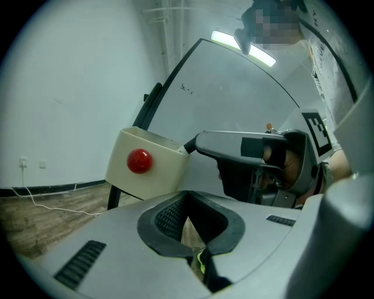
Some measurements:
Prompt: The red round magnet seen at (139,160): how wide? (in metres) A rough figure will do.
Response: 0.03 meters.

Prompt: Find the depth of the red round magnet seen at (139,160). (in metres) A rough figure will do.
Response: 0.09 meters.

